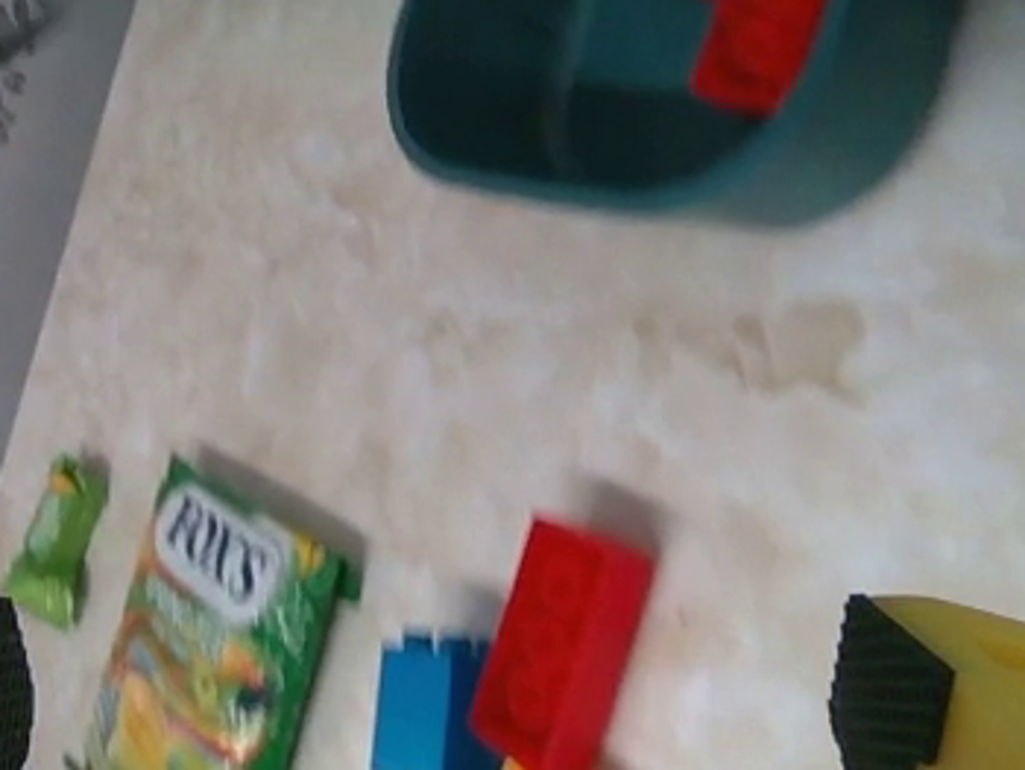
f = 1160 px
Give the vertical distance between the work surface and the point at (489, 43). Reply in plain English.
Its height is 3.4 centimeters.
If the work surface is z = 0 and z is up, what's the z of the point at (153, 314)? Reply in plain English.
It's 0.0 centimeters up.
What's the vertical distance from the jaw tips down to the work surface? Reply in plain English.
The tips are 20.3 centimeters up.
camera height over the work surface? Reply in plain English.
The camera is at 27.0 centimeters.
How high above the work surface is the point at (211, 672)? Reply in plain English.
Its height is 2.9 centimeters.
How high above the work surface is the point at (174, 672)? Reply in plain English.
It's 3.0 centimeters up.
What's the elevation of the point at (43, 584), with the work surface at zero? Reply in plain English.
Its height is 1.9 centimeters.
